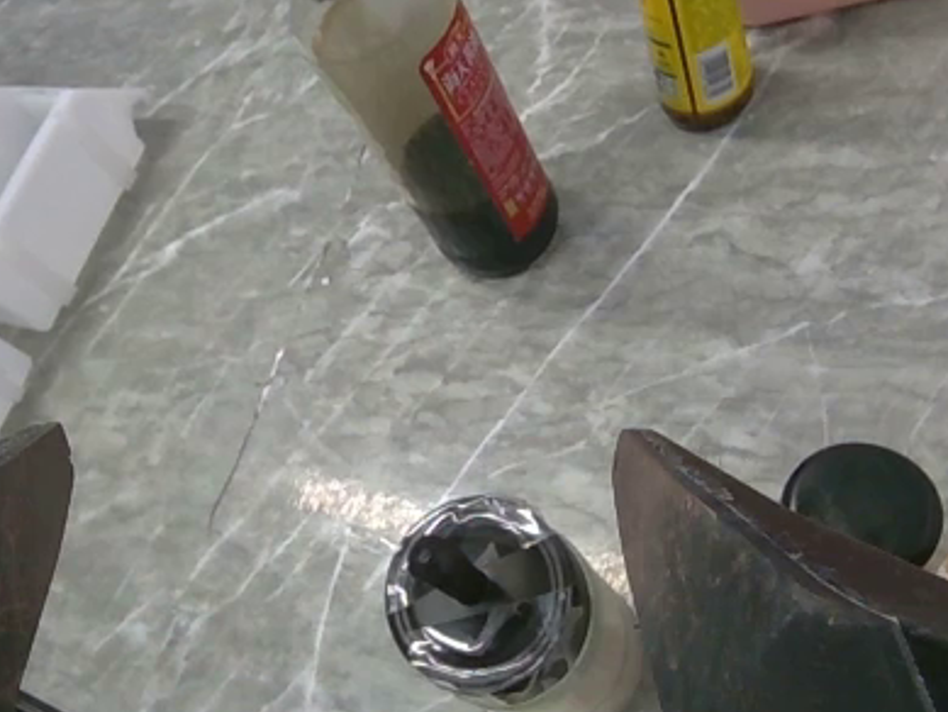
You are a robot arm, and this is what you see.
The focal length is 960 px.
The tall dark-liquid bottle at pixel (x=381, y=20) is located 238 mm from the end effector's fingertips.
